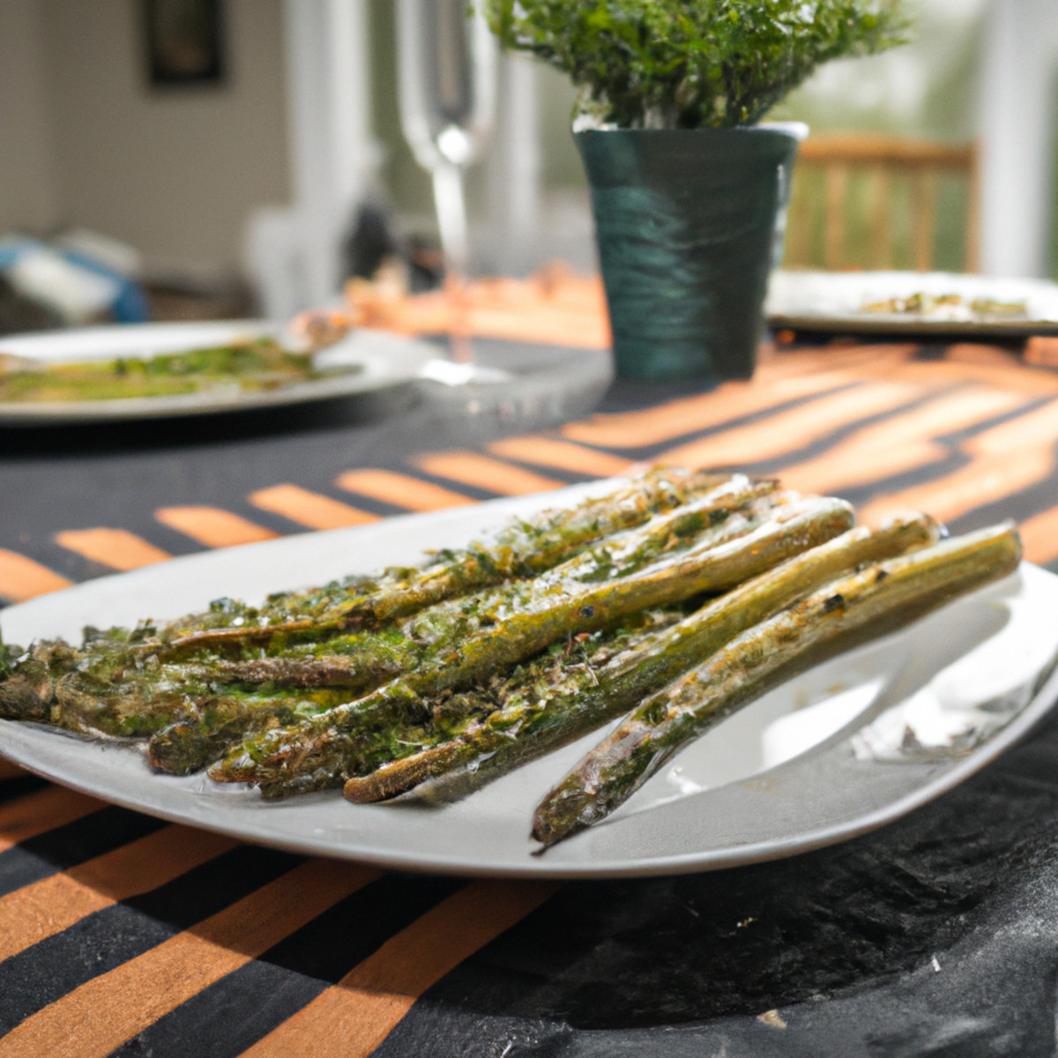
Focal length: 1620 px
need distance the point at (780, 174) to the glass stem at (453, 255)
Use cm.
23.9 centimetres

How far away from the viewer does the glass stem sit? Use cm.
81.0 centimetres

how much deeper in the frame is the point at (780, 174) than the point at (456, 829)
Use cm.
19.9 centimetres

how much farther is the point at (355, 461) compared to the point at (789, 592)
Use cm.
13.5 centimetres

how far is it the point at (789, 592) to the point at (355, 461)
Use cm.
20.2 centimetres

